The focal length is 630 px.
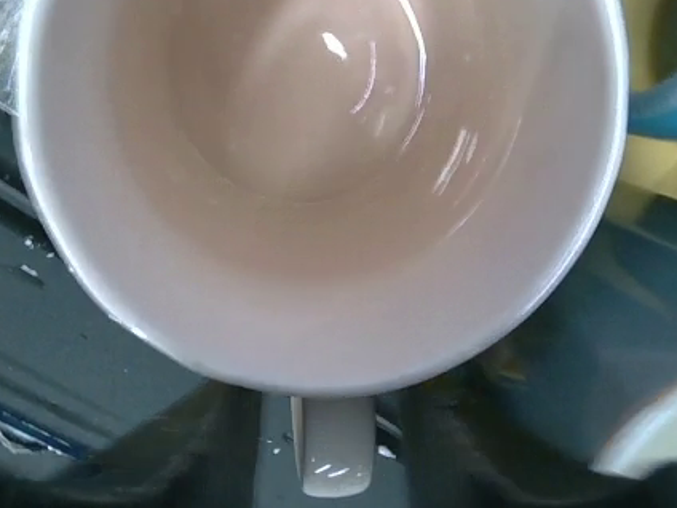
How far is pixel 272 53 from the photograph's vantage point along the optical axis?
15.6cm

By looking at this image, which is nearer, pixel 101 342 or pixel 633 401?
pixel 633 401

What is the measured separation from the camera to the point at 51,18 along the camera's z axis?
0.287 ft

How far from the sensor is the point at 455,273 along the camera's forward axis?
0.112m

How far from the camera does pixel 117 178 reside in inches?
4.26

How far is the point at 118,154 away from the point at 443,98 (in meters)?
0.072

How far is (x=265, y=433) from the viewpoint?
0.215m

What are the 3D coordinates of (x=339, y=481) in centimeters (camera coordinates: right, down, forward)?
(0.0, 5.1, 13.9)

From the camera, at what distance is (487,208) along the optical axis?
0.116 m

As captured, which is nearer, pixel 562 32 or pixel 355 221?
pixel 562 32

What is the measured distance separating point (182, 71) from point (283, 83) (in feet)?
0.082

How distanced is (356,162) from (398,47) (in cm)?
2.9

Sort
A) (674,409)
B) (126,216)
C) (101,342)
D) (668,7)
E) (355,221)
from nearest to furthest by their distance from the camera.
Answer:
(674,409)
(126,216)
(355,221)
(668,7)
(101,342)

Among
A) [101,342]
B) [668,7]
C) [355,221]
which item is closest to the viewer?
[355,221]

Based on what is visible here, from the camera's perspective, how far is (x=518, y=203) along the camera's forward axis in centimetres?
11.1

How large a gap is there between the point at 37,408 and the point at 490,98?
169 millimetres

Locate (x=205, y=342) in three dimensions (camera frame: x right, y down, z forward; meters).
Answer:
(-0.021, 0.014, 0.099)

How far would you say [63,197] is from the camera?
92 mm

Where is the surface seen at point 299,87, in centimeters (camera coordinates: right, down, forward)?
(-1.0, -4.2, 15.9)

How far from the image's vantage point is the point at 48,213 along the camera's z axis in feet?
0.295

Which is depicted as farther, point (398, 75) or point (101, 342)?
point (101, 342)

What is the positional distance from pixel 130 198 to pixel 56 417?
12.5 centimetres
